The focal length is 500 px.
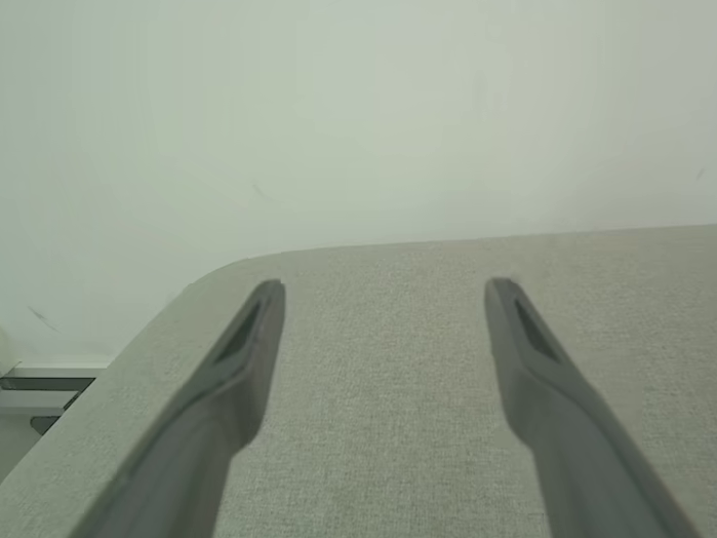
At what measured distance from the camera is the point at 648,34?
1.823 ft

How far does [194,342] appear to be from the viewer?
435mm

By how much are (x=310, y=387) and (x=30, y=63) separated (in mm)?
676

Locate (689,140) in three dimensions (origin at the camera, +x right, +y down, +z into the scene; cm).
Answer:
(40.7, -15.9, 59.7)

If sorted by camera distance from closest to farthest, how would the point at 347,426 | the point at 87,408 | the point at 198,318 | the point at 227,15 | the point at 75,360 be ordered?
the point at 347,426
the point at 87,408
the point at 198,318
the point at 227,15
the point at 75,360

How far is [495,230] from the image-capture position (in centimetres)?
69.4

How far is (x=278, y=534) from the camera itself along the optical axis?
0.254 m

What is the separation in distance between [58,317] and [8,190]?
243 mm

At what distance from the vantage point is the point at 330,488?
0.272 meters

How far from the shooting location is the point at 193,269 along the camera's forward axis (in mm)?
817

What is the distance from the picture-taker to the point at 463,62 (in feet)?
1.988

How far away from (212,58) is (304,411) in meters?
0.520

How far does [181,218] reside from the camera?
78.1 cm

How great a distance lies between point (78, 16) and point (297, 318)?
0.548m

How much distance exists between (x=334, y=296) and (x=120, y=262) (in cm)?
53.4

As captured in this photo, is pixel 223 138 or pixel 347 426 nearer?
pixel 347 426

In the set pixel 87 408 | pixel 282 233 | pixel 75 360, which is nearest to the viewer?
pixel 87 408

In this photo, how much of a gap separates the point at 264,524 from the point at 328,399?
0.090m

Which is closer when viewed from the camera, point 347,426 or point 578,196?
point 347,426

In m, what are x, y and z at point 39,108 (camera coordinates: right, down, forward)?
(-0.466, -0.235, 0.744)

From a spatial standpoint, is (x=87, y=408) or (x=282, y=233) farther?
(x=282, y=233)

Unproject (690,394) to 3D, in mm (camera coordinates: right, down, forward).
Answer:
(194, 73, 280)

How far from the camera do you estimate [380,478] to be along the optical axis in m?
0.272
